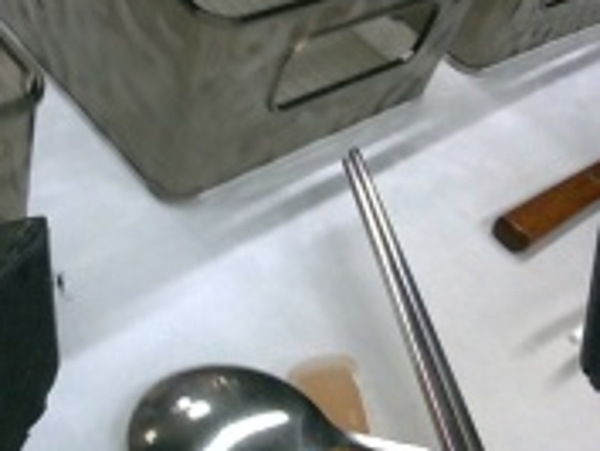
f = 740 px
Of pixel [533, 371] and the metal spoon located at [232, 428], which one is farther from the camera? pixel [533, 371]
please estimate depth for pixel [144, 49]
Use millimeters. 223
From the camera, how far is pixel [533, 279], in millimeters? 280
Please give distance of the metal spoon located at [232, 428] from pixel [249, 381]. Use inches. 0.6
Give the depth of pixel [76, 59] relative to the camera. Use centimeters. 25.5
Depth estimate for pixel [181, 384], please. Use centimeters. 19.5
